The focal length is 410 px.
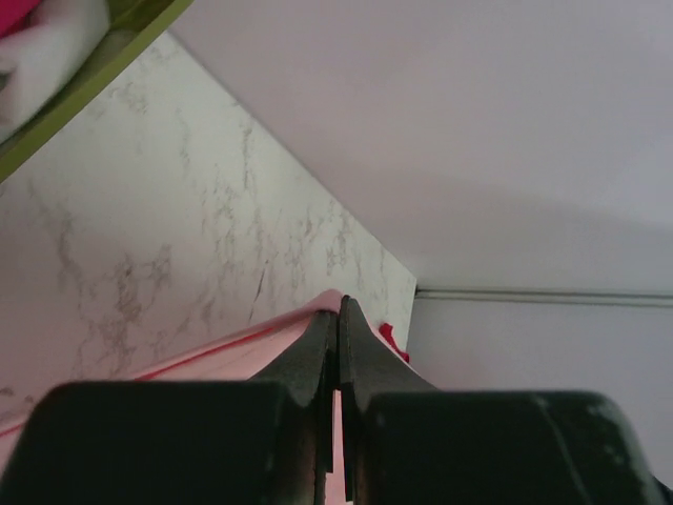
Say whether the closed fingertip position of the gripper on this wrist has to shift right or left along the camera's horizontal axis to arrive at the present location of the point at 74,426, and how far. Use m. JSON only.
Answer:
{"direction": "left", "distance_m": 0.019}

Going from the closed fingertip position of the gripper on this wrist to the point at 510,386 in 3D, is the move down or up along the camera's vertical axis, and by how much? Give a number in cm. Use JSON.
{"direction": "down", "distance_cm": 26.8}

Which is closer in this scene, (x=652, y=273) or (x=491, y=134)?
(x=491, y=134)

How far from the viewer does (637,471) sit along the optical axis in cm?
3.0

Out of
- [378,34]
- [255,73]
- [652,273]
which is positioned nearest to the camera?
[378,34]

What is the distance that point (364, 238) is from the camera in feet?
2.712

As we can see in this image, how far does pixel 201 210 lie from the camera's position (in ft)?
1.630

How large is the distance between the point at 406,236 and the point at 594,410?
0.803 meters

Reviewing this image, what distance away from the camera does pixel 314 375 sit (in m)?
0.079

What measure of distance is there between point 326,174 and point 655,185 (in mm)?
457

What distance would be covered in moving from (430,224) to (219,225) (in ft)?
1.305

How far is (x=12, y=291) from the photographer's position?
33.6 centimetres

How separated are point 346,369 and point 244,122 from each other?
53.5 cm

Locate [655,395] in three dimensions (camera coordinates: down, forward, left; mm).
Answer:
(261, 757, -581)

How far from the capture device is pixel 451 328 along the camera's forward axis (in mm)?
1010

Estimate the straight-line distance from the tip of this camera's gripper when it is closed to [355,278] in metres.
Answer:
0.647

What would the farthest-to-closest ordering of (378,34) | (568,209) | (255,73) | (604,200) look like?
(568,209) > (604,200) > (255,73) > (378,34)

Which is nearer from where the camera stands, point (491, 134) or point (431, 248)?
point (491, 134)

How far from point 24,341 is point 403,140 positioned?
1.528 ft

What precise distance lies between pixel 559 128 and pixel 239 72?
1.266ft

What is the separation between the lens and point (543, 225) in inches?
26.46

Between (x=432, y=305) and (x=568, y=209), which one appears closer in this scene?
(x=568, y=209)

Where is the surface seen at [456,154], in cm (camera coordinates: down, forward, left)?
(-13.5, 55.4, -15.4)

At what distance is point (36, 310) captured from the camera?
350 mm

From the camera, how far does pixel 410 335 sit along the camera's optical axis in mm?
1056

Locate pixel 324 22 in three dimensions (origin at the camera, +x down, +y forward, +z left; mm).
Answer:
(-232, 411, 18)

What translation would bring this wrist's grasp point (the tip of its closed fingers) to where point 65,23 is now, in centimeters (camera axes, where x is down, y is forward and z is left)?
(-15.0, 8.4, 15.6)
